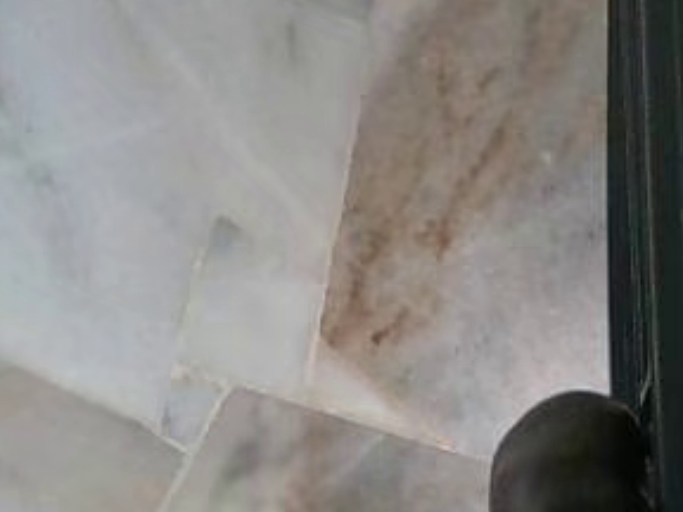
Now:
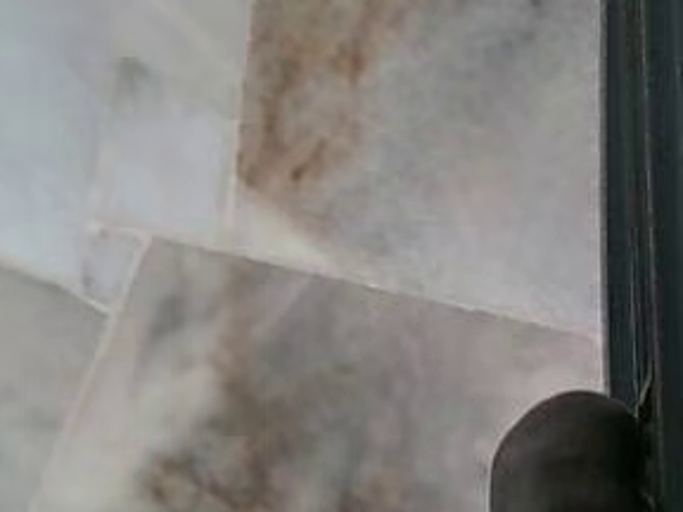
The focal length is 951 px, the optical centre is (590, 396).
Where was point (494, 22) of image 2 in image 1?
[579, 214]
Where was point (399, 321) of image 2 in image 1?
[466, 483]
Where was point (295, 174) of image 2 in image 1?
[375, 338]
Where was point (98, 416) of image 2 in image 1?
out of view
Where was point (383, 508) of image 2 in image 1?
out of view
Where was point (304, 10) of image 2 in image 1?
[396, 187]
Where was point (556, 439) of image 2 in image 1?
on the gripper
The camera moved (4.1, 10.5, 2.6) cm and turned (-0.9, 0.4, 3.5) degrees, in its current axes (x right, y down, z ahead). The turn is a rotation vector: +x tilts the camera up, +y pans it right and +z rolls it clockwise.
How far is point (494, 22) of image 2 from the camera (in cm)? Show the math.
In image 1: (579, 214)
Lens distortion: small
Without the rotation = (579, 214) rotated by (0.9, -0.4, -3.5) degrees = (561, 200)
Parallax in y = 200 − 22 = 178 px
Pixels from centre = 200 − 396 = -196 px
Depth = (focal length × move down − pixels from centre × move ahead) ÷ parallax = (951 × 10.5 − (-196) × 2.6) ÷ 178 = (9985.5 − (-509.6)) ÷ 178 = 10495.1 ÷ 178 = 59.0 cm
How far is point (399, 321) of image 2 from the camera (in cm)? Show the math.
In image 1: (466, 483)
Lens distortion: small
Without the rotation = (466, 483) rotated by (0.9, -0.4, -3.5) degrees = (465, 476)
Parallax in y = 476 − 321 = 155 px
Pixels from centre = 476 − 396 = 80 px
Depth = (focal length × move down − pixels from centre × move ahead) ÷ parallax = (951 × 10.5 − 80 × 2.6) ÷ 155 = (9985.5 − 208) ÷ 155 = 9777.5 ÷ 155 = 63.1 cm
